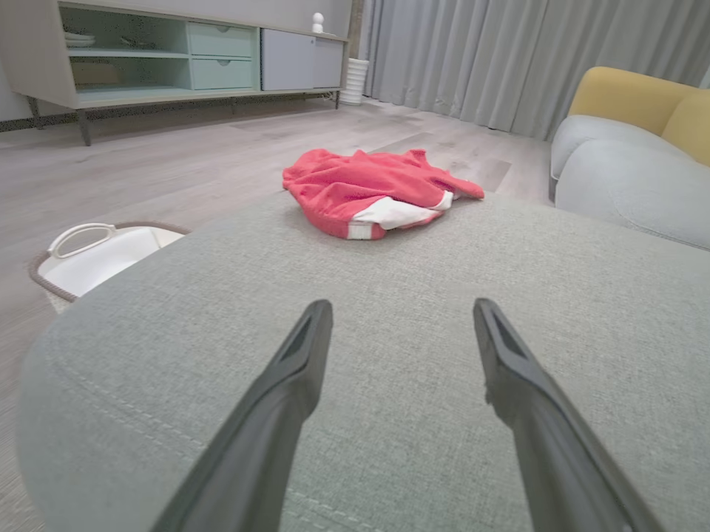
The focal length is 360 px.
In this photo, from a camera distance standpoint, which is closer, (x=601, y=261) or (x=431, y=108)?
(x=601, y=261)

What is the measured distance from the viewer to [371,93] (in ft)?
12.871

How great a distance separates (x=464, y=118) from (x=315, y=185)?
12.255 ft

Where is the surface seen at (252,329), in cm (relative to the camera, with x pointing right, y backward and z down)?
(-6.2, -22.7, 3.9)

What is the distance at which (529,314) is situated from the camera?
24.3cm

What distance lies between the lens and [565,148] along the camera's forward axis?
1.725 meters

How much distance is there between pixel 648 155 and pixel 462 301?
4.059 ft

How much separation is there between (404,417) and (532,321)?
0.391ft

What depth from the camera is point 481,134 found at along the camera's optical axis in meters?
3.054

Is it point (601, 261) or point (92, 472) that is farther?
point (601, 261)

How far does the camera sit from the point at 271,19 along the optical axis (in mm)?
2512

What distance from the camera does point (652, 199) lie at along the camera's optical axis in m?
0.653

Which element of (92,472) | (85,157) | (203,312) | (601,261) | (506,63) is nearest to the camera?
(92,472)

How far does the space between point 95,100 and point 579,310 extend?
5.992 feet

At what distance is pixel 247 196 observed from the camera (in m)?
1.323

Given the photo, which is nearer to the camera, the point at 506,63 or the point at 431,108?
the point at 506,63

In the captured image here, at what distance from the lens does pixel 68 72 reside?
138.0cm

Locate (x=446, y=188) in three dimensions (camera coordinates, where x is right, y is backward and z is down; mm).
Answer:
(100, -392, -85)

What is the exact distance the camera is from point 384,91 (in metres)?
3.862

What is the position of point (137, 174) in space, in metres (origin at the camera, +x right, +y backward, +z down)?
(-0.765, -1.379, -0.326)

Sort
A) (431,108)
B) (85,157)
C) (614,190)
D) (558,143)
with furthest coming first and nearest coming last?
(431,108) > (558,143) > (85,157) > (614,190)

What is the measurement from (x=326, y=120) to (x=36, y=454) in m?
2.672

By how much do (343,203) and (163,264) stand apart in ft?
0.485
